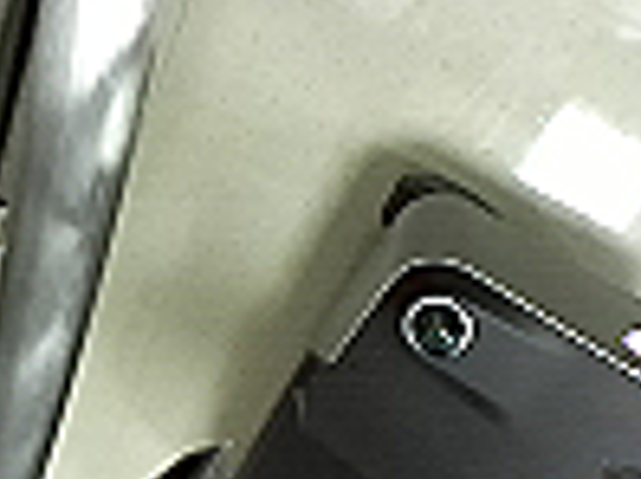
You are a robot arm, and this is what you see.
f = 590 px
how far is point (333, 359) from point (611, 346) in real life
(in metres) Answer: 0.227
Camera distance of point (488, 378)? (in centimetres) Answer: 48.6
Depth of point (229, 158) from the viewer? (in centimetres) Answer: 79.4
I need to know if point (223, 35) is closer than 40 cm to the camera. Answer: no
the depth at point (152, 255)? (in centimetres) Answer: 86.7
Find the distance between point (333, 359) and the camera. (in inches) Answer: 20.7
